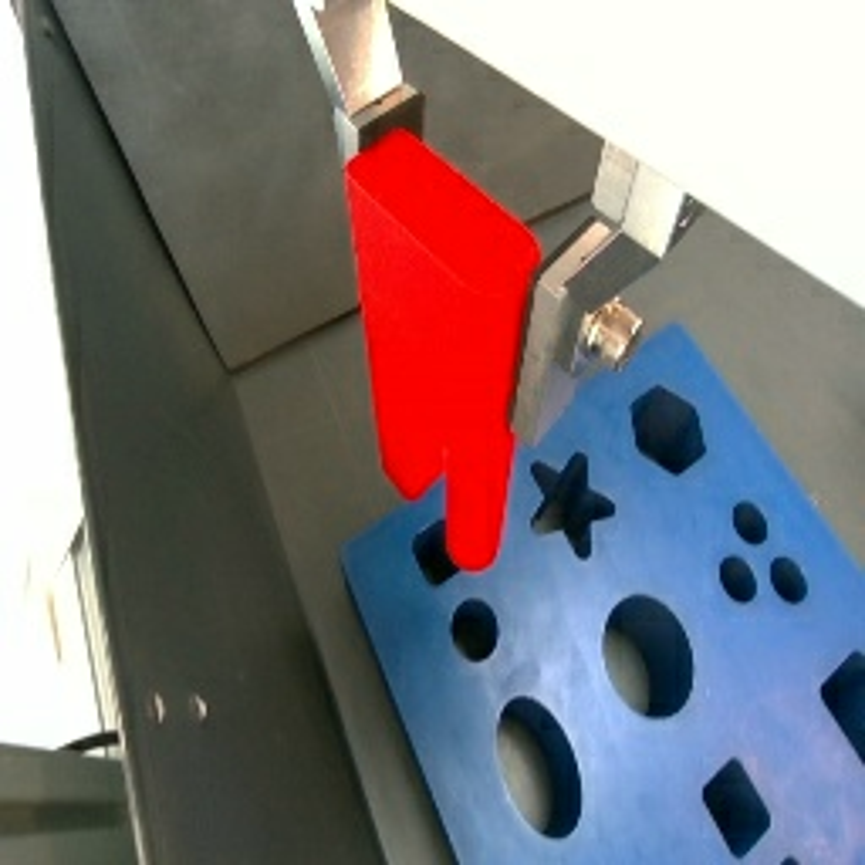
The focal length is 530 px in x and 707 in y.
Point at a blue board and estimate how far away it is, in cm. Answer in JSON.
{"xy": [657, 528], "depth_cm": 27.2}
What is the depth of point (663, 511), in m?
0.275
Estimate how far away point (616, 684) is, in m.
0.289
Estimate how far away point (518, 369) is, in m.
0.124
